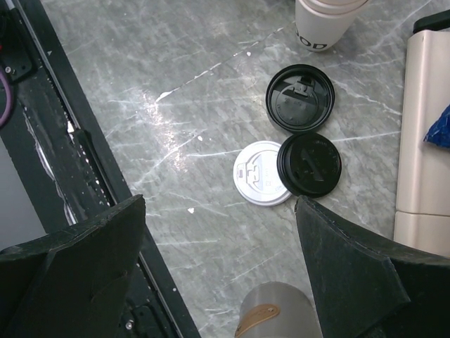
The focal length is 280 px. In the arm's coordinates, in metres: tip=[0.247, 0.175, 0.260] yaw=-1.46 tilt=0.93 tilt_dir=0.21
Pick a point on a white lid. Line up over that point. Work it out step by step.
White lid: pixel (258, 183)
Spot straight below the gripper: (249, 189)
Offset right in the image ≈ 0.011 m
Offset up in the image ≈ 0.009 m
Image right, in the arm's axes = (cos(yaw), sin(yaw)) = (cos(-1.46), sin(-1.46)) = (0.111, -0.994)
Image up, in the arm's axes = (-sin(yaw), cos(yaw)) = (0.994, 0.111)
Move = offset right · image right + offset up · image up = 0.011 · (0.111, -0.994) + 0.009 · (0.994, 0.111) = (0.010, -0.010) m
Goal = tip + move = (0.247, 0.175) + (0.010, -0.010) = (0.257, 0.165) m
Length of the move = √(0.010² + (-0.010)²) = 0.014 m
Lined up before the move (within 0.02 m)? 0.014 < 0.02, so yes
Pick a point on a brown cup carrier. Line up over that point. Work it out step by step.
Brown cup carrier: pixel (261, 313)
Spot straight below the gripper: (249, 189)
Offset right in the image ≈ 0.017 m
Offset up in the image ≈ -0.136 m
Image right, in the arm's axes = (cos(yaw), sin(yaw)) = (cos(-1.46), sin(-1.46)) = (0.111, -0.994)
Image up, in the arm's axes = (-sin(yaw), cos(yaw)) = (0.994, 0.111)
Move = offset right · image right + offset up · image up = 0.017 · (0.111, -0.994) + (-0.136) · (0.994, 0.111) = (-0.133, -0.032) m
Goal = tip + move = (0.247, 0.175) + (-0.133, -0.032) = (0.114, 0.143) m
Length of the move = √((-0.133)² + (-0.032)²) = 0.137 m
Lined up before the move (within 0.02 m)? 0.137 ≥ 0.02, so no
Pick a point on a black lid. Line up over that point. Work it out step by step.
Black lid: pixel (300, 91)
Spot straight below the gripper: (249, 189)
Offset right in the image ≈ 0.070 m
Offset up in the image ≈ 0.136 m
Image right, in the arm's axes = (cos(yaw), sin(yaw)) = (cos(-1.46), sin(-1.46)) = (0.111, -0.994)
Image up, in the arm's axes = (-sin(yaw), cos(yaw)) = (0.994, 0.111)
Move = offset right · image right + offset up · image up = 0.070 · (0.111, -0.994) + 0.136 · (0.994, 0.111) = (0.143, -0.054) m
Goal = tip + move = (0.247, 0.175) + (0.143, -0.054) = (0.390, 0.121) m
Length of the move = √(0.143² + (-0.054)²) = 0.153 m
Lined up before the move (within 0.02 m)? 0.153 ≥ 0.02, so no
